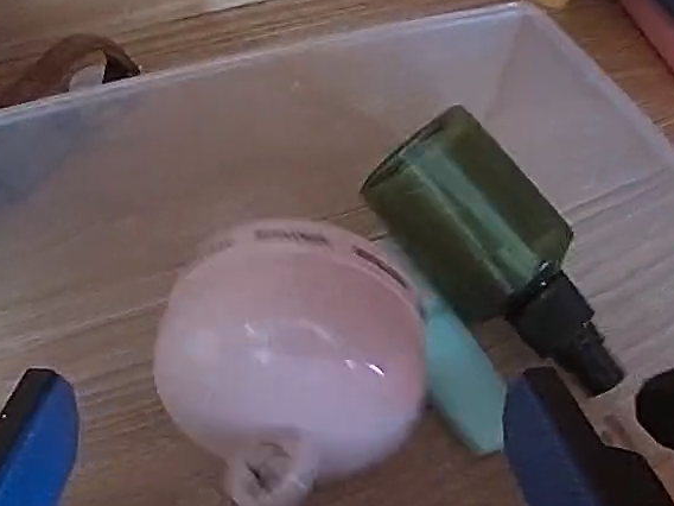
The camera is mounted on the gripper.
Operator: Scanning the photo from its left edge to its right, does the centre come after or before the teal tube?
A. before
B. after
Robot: A
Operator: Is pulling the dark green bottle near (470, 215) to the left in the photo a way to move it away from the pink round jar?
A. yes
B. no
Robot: B
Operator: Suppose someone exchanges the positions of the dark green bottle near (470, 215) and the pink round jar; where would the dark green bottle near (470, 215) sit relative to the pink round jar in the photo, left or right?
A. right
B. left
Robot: B
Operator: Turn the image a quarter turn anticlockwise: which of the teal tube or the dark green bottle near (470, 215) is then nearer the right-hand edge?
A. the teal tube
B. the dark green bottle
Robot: A
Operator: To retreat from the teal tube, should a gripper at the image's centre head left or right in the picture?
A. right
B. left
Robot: B
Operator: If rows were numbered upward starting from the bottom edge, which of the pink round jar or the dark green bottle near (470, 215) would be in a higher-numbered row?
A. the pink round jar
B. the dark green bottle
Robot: B
